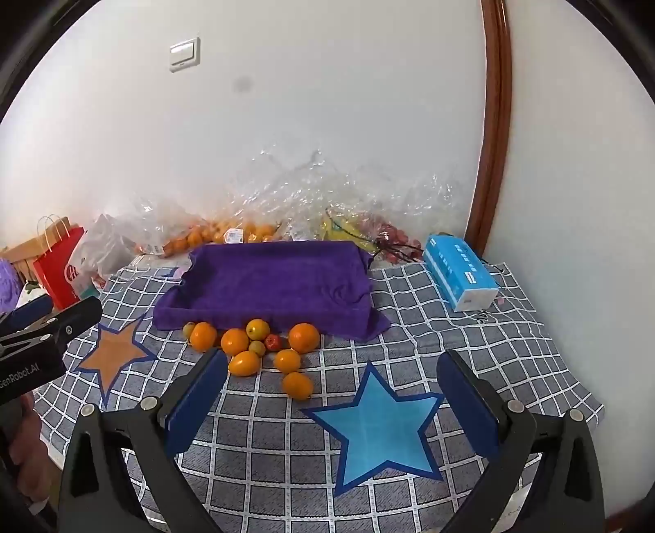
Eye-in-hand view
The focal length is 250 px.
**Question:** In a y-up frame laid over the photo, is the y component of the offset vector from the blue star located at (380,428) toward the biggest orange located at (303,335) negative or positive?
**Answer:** Positive

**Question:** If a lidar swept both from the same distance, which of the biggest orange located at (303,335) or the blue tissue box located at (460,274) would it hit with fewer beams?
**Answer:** The biggest orange

